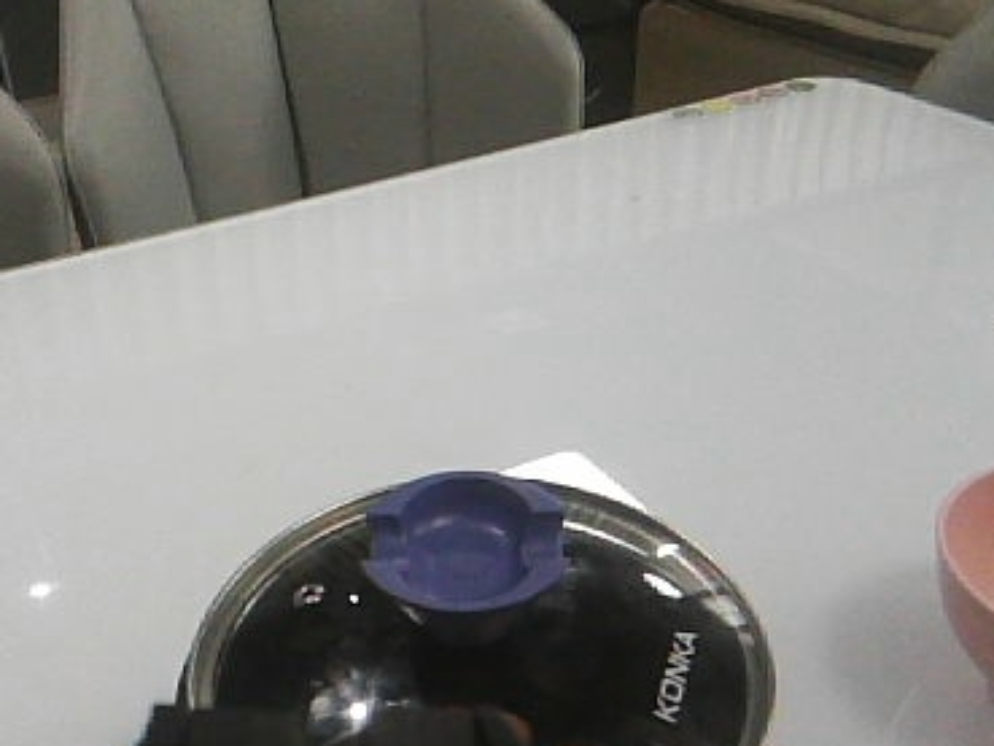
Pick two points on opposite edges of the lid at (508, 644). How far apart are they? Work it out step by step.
Physical span: about 16.8 cm
Edge pixels: (254, 559), (762, 729)
Span in the image = sqrt((762 - 254)^2 + (729 - 559)^2) = 536 px
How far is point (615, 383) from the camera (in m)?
0.710
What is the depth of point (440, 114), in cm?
124.3
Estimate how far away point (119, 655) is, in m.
0.548
